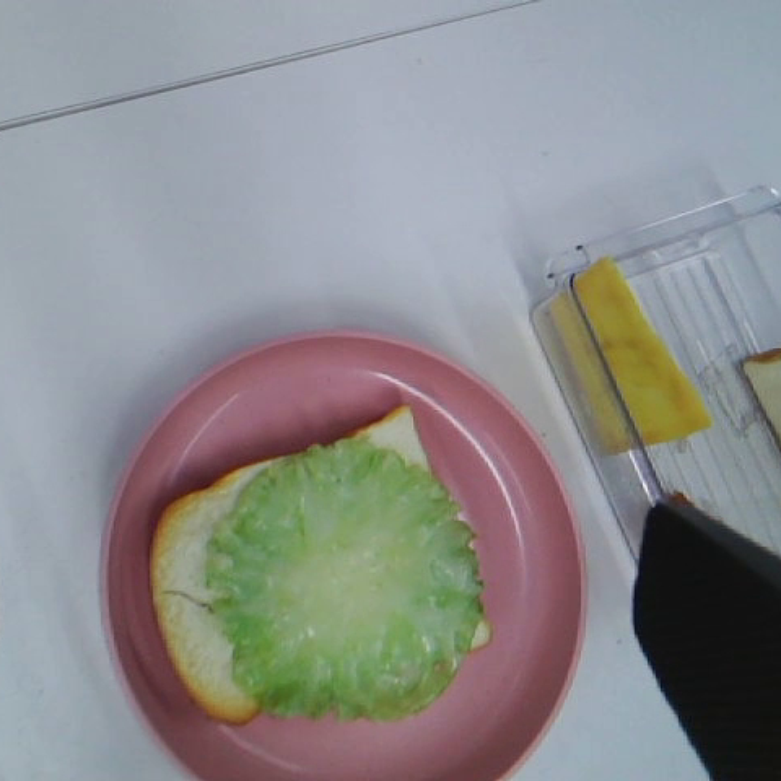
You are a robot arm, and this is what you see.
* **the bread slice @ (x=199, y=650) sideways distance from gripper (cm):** 4.4 left
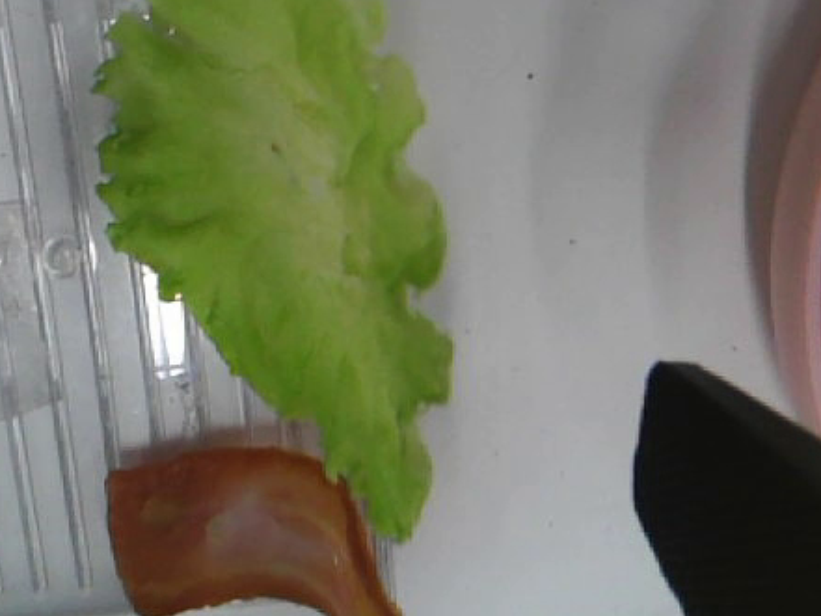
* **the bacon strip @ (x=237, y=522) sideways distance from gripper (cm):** 1.3 left
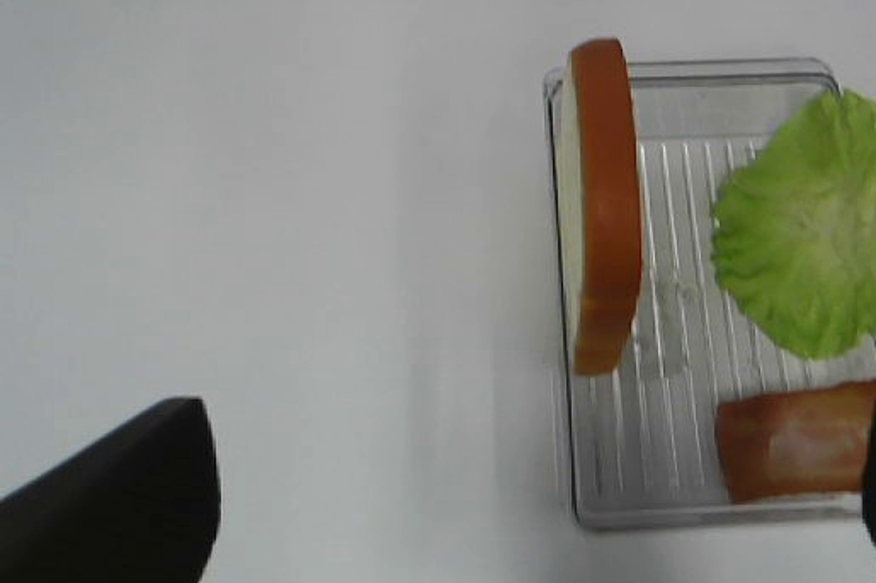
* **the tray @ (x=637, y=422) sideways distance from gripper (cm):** 4.6 right
